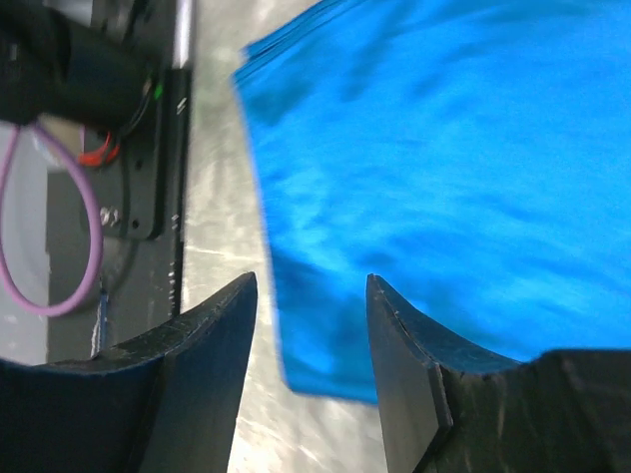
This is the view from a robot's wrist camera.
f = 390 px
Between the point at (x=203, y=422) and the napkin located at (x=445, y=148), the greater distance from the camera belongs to the napkin located at (x=445, y=148).
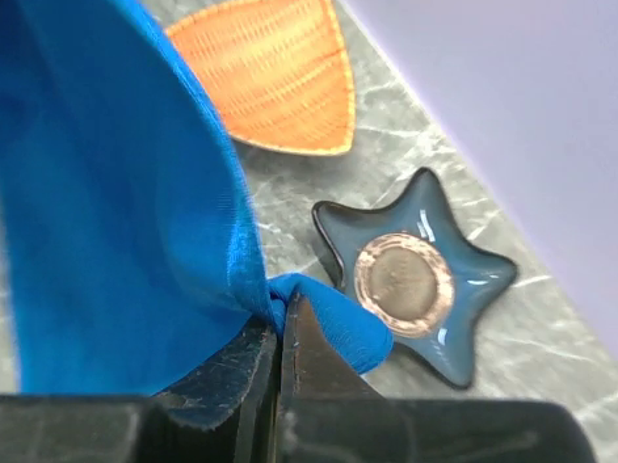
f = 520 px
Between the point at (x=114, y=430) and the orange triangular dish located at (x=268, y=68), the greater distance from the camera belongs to the orange triangular dish located at (x=268, y=68).
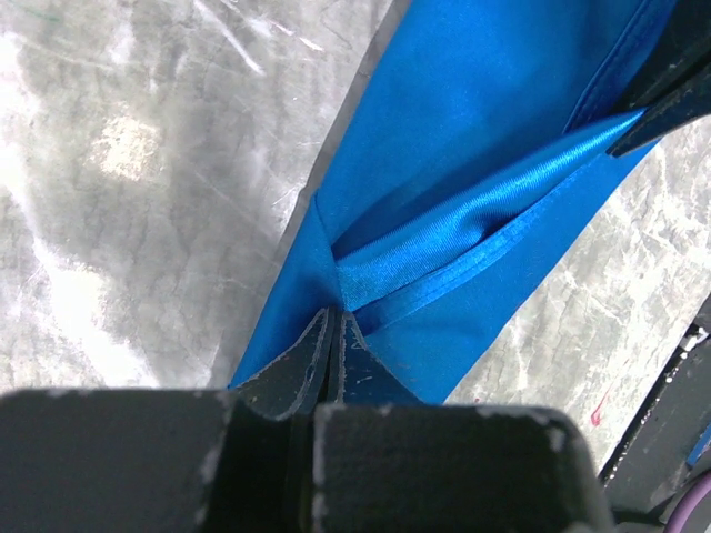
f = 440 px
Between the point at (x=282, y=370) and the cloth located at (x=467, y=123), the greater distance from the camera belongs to the cloth located at (x=467, y=123).
